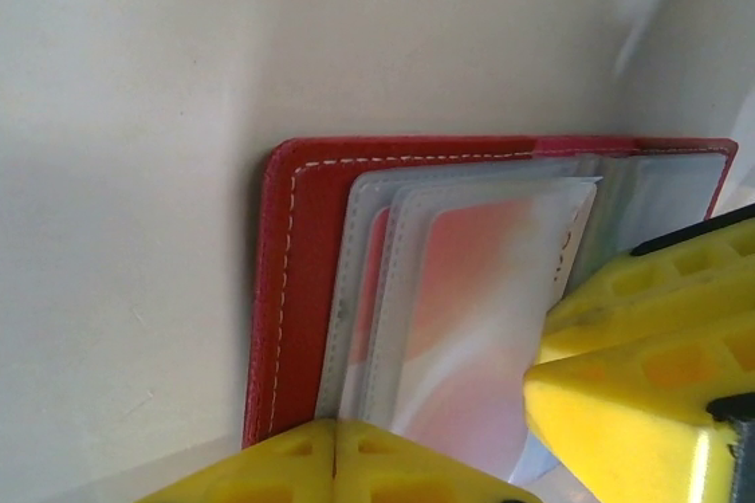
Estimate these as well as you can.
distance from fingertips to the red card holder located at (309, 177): 2.0 in
